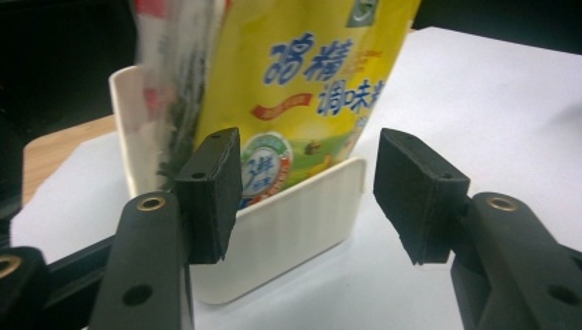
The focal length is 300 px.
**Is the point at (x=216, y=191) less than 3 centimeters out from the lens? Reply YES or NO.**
NO

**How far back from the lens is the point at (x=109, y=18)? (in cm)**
around 135.0 centimeters

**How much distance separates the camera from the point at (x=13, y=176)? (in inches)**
around 48.0 inches

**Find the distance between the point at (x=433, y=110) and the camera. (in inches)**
around 15.0 inches

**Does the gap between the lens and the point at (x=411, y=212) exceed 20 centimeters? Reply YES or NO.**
NO

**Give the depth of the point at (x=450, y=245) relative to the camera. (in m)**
around 0.081 meters

